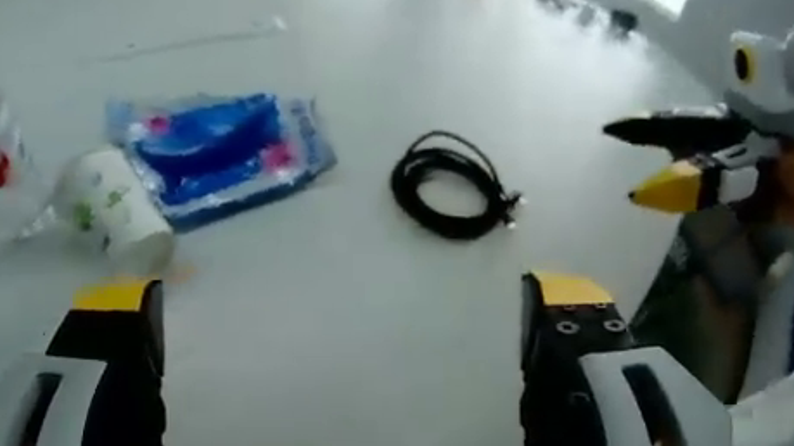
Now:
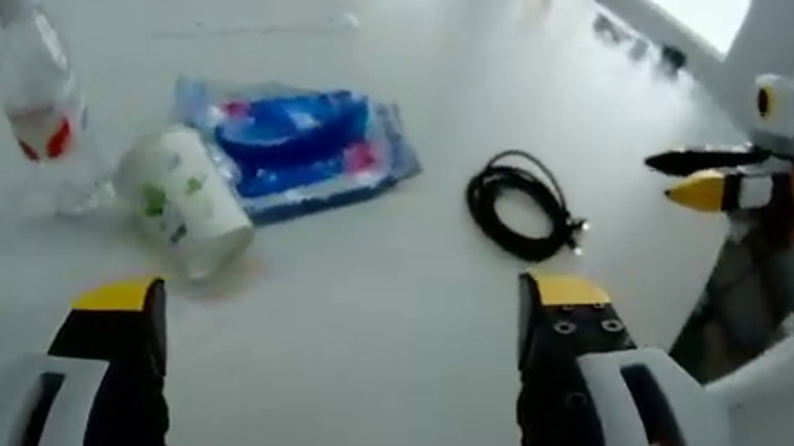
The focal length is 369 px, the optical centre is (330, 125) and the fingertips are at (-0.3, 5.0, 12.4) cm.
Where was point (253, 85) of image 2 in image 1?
[179, 98]
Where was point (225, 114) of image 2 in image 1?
[148, 130]
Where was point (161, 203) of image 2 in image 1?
[88, 218]
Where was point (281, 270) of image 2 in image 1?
[212, 273]
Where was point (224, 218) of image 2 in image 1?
[140, 226]
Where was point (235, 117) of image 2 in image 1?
[158, 131]
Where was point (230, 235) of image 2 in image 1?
[148, 242]
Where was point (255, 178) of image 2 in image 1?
[179, 187]
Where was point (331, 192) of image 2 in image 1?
[248, 193]
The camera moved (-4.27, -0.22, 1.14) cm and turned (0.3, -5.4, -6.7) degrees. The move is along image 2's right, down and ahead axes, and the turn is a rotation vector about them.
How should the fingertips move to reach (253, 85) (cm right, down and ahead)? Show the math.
Match in image 1: (179, 98)
Lens distortion: too large to triangulate
Estimated depth ~ 36.0 cm
Right of the camera = (x - centre x) * depth / focal length = (253 - 330) * 36.0 / 369 = -7.5 cm
Down from the camera = (y - centre y) * depth / focal length = (85 - 125) * 36.0 / 369 = -3.9 cm
From the fingertips = (right, down, depth) - fingertips = (-7.5, -3.9, 36.0) - (-0.3, 5.0, 12.4) = (-7.2, -8.9, 23.6) cm
Is that point where the fingertips would close? no
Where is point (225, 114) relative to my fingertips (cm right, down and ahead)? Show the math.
Match in image 1: (148, 130)
Lens distortion: too large to triangulate
Estimated depth ~ 28.1 cm
Right of the camera ~ -8.2 cm
Down from the camera ~ -0.8 cm
From the fingertips = (right, down, depth) - fingertips = (-8.2, -0.8, 28.1) - (-0.3, 5.0, 12.4) = (-7.9, -5.8, 15.7) cm
Is that point where the fingertips would close? no
